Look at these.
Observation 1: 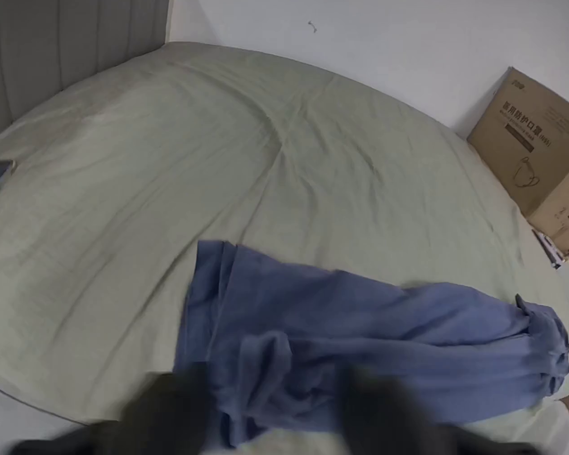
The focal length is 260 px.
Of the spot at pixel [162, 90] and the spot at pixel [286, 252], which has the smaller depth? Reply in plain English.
The spot at pixel [286, 252] is closest.
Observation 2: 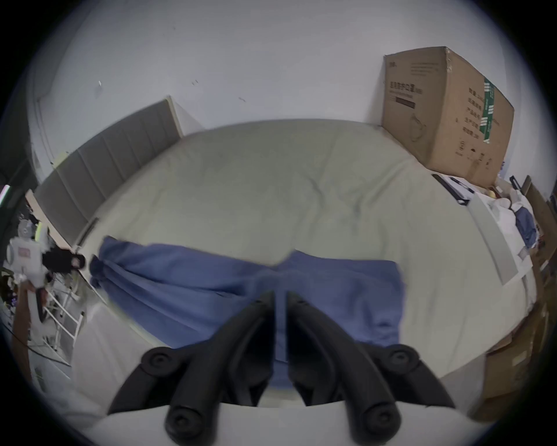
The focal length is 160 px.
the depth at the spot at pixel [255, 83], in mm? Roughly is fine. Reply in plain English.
800 mm.
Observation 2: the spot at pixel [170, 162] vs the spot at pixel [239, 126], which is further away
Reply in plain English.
Farther: the spot at pixel [239, 126]
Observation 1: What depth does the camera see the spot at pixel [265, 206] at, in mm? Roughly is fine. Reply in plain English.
It's 281 mm away.
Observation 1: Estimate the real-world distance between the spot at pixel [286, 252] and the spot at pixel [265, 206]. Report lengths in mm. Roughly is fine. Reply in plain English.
Best guess: 62 mm.
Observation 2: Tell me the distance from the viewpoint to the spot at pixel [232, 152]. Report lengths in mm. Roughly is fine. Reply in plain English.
Somewhere near 595 mm.
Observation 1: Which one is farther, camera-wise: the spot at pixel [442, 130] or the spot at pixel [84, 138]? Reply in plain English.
Farther: the spot at pixel [442, 130]
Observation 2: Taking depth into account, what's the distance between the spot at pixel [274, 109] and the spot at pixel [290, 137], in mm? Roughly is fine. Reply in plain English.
Around 474 mm.
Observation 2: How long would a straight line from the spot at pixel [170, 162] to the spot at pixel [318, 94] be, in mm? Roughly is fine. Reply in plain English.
approx 933 mm
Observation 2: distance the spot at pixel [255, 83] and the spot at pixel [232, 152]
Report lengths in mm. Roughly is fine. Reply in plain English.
Around 649 mm, point to point.
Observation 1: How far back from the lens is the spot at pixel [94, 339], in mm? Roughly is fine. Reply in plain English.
Roughly 140 mm from the viewpoint.
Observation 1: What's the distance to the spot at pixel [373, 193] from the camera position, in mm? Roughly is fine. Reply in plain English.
About 368 mm.
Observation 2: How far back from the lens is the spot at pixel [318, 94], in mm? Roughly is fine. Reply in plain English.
It's 801 mm away.
